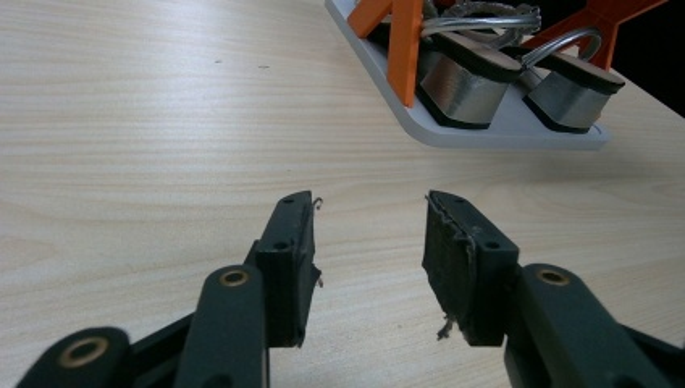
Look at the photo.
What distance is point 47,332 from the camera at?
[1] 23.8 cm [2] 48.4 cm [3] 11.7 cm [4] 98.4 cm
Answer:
[3] 11.7 cm
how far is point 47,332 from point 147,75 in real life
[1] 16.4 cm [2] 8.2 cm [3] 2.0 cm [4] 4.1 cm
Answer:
[1] 16.4 cm
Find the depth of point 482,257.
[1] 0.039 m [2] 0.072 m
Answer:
[2] 0.072 m
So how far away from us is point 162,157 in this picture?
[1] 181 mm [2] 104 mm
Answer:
[1] 181 mm
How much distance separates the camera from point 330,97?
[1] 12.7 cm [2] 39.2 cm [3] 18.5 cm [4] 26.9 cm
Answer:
[4] 26.9 cm
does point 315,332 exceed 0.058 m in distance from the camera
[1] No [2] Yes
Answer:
[2] Yes
